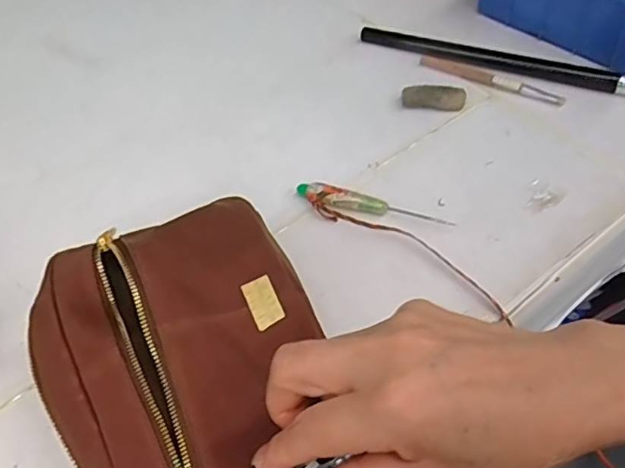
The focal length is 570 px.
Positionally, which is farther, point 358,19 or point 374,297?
point 358,19

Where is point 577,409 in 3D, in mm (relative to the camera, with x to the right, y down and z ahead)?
(97, 65, 199)

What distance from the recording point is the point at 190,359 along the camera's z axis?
27.1 cm

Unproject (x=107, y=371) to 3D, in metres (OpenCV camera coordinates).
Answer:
(-0.097, 0.066, 0.274)

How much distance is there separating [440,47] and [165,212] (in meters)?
0.289

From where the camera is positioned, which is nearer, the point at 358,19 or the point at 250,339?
the point at 250,339

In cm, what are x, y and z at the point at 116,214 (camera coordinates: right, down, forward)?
(-14.7, -1.3, 44.4)

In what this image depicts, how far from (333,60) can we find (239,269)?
304mm

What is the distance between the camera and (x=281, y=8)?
614mm

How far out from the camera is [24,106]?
21.39 inches

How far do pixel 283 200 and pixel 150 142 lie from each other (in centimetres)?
13.5

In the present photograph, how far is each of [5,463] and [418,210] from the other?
0.300m

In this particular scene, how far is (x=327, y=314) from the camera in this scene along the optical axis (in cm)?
37.2

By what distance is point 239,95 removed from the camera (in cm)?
51.8

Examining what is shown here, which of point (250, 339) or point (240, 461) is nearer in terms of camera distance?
point (240, 461)

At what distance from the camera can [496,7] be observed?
561 mm

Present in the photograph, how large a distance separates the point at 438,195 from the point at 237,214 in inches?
6.32

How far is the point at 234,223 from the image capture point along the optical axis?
1.077 feet

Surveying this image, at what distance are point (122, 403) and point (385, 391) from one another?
0.137m

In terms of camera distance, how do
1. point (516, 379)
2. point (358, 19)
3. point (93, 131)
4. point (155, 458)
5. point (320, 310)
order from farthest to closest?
1. point (358, 19)
2. point (93, 131)
3. point (320, 310)
4. point (155, 458)
5. point (516, 379)

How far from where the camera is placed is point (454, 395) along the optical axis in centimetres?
19.1

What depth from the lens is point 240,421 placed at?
26.3 cm

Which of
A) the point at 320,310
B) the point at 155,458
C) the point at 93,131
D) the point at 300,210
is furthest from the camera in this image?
the point at 93,131
